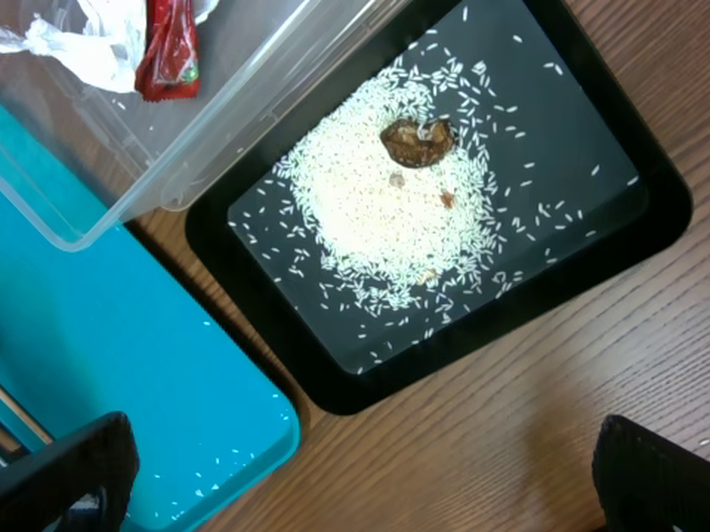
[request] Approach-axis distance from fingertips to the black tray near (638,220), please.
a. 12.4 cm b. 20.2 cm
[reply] b
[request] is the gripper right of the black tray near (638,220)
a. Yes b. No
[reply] b
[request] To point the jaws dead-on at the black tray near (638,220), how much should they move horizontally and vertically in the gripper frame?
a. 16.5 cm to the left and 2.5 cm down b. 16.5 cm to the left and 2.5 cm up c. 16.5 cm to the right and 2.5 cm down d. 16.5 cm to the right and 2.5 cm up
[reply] c
